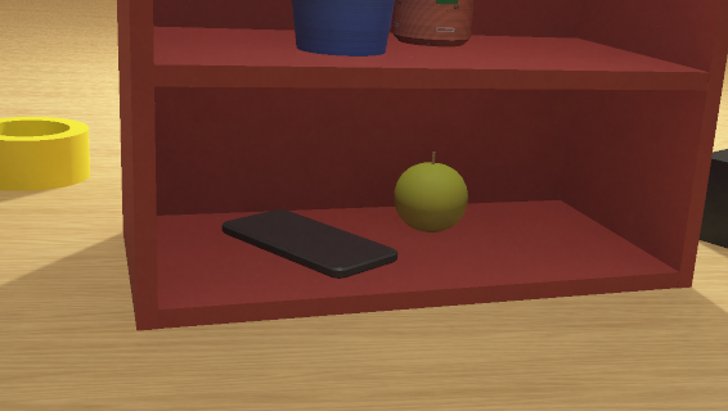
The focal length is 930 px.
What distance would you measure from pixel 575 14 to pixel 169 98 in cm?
37.2

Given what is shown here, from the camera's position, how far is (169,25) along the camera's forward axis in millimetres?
752

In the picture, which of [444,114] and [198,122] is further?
[444,114]

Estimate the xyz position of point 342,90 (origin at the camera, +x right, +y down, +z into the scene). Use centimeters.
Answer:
(-1.8, -9.9, 80.7)

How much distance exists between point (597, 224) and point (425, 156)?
0.550 feet

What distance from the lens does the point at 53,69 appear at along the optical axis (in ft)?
5.115

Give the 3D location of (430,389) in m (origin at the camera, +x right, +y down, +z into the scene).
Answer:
(0.039, 0.108, 0.543)

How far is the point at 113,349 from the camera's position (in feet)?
1.897

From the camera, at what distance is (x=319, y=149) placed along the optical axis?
2.679 feet

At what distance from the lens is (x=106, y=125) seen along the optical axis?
3.873 feet

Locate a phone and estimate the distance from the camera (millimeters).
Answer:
(310, 243), 718 millimeters

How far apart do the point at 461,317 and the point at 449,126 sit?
249mm

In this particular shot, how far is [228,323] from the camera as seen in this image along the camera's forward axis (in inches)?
24.49

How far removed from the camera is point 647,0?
2.438 feet

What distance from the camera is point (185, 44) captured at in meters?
0.657

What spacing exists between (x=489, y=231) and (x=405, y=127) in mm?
123

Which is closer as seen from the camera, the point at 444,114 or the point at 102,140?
the point at 444,114
